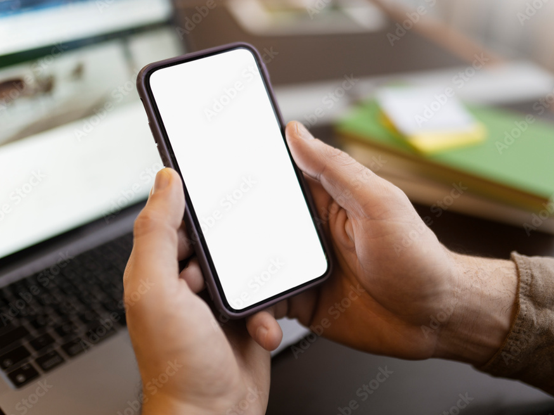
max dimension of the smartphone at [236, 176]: 15 cm
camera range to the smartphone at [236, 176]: 36 cm
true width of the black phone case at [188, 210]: 6 cm
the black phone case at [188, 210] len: 15 cm
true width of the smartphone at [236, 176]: 7 cm
